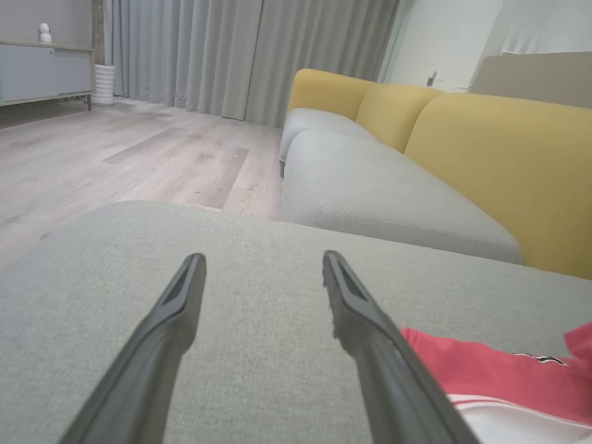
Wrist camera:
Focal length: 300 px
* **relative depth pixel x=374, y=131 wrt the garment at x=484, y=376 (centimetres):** 198.7
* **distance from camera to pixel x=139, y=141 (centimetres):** 201.9
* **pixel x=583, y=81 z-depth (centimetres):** 114.5
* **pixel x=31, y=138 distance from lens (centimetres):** 162.1
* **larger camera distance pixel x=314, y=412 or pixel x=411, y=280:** pixel x=411, y=280
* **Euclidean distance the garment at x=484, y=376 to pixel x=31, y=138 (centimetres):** 229.7
